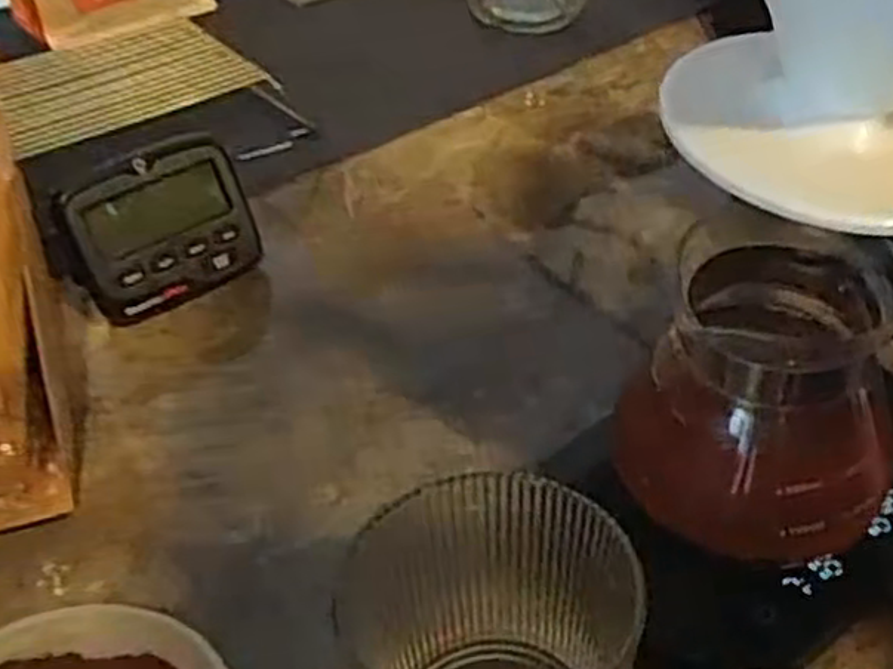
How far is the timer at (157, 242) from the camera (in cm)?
47.8
